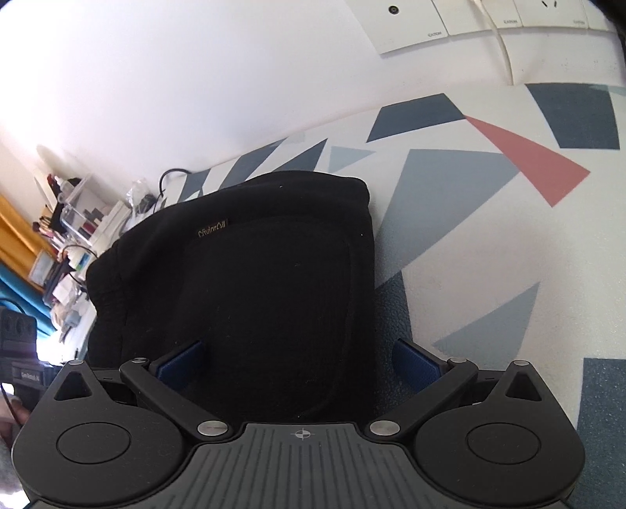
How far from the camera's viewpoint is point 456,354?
13.9cm

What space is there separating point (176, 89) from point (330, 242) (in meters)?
0.42

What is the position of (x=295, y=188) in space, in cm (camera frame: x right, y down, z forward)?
(-0.4, -5.6, 18.5)

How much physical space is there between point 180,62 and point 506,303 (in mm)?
489

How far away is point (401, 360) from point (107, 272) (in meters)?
0.23

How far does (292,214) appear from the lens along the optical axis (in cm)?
18.4

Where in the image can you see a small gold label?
[213,230]

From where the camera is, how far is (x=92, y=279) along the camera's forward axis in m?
0.21

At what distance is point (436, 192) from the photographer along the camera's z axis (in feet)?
0.67

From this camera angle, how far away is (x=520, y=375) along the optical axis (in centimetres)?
7.0

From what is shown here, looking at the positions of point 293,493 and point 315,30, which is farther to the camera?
point 315,30

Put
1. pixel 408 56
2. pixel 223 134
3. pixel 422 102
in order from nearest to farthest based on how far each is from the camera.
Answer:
1. pixel 408 56
2. pixel 422 102
3. pixel 223 134

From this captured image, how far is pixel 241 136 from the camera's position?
44.4 cm

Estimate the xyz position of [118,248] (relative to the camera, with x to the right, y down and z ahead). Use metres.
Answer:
(-0.149, -0.021, 0.204)

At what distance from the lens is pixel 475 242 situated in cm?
16.6

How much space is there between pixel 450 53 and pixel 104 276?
15.70 inches

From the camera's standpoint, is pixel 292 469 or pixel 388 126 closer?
pixel 292 469

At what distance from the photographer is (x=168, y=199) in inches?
23.93
